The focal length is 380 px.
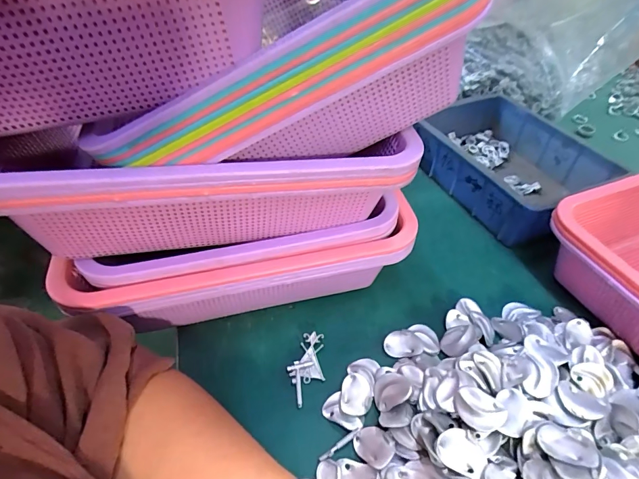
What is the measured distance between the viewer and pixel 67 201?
21.4 cm

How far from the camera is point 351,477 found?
0.276 metres

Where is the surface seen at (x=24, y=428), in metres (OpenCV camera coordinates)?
(-0.134, 0.086, 0.177)

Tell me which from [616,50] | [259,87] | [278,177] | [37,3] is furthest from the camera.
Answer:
[616,50]

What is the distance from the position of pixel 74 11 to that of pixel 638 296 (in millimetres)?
415

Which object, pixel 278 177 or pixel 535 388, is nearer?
pixel 278 177

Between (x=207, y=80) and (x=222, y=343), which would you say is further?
(x=222, y=343)

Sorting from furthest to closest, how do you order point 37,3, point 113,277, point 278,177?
point 113,277, point 278,177, point 37,3

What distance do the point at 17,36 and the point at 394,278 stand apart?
1.149 ft

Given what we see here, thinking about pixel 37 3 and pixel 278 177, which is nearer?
pixel 37 3

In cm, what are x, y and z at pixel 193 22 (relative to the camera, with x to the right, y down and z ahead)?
(-6.1, -10.5, 18.4)

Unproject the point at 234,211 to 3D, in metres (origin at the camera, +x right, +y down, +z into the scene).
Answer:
(-0.059, -0.019, 0.268)

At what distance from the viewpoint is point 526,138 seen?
0.566 m

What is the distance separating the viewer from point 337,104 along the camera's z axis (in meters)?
0.234

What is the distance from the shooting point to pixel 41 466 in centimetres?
18.2

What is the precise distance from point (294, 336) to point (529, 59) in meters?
0.596

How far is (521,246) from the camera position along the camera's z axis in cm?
45.8

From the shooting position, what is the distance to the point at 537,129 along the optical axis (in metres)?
0.543

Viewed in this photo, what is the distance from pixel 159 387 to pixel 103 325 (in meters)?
0.058

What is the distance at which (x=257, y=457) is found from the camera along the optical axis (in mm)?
240

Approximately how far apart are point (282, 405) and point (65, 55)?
10.90 inches

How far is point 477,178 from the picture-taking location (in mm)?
473

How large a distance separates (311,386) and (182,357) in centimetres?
11.8
